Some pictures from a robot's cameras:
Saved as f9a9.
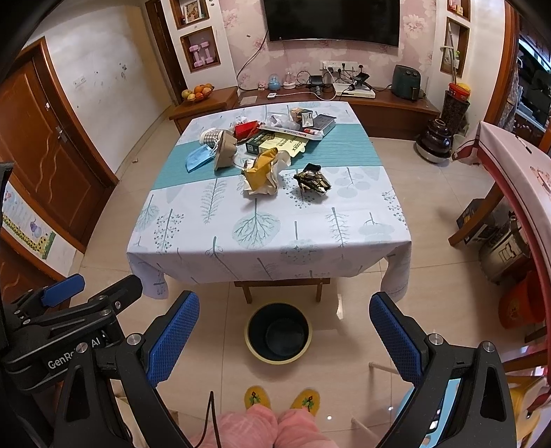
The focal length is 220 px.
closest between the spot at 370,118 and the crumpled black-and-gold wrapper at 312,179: the crumpled black-and-gold wrapper at 312,179
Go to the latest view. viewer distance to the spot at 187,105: 5.0 ft
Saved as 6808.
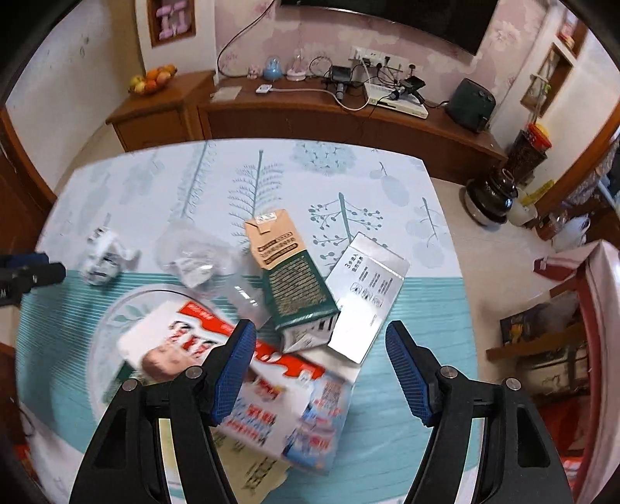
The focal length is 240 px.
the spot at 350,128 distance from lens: 3.4 ft
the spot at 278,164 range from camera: 0.9 ft
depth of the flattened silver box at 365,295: 0.7 ft
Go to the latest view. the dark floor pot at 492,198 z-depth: 3.7 ft
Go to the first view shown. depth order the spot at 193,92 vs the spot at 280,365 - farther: the spot at 193,92
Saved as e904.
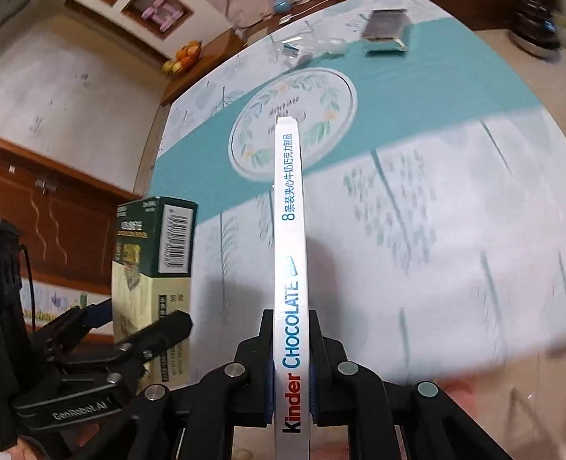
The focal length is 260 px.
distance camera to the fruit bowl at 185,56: 3.9 ft
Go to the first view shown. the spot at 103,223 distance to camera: 5.2 ft
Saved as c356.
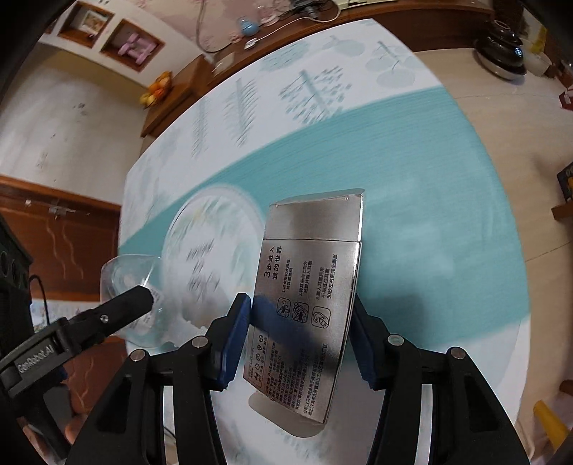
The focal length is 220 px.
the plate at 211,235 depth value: 0.7 ft
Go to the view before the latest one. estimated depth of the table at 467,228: 0.5 ft
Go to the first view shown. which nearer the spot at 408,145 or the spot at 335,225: the spot at 335,225
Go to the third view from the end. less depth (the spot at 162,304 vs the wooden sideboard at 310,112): the spot at 162,304
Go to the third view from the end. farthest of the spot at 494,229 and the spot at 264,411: the spot at 494,229
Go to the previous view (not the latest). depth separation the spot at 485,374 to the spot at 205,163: 0.7 ft
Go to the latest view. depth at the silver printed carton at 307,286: 0.3 ft
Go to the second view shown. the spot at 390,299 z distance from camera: 0.7 ft
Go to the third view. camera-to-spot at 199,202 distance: 1.0 ft
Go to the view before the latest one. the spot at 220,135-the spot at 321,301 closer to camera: the spot at 321,301
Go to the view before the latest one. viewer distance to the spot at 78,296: 4.9 ft
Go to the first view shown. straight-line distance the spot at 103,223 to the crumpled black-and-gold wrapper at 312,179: 6.8 ft
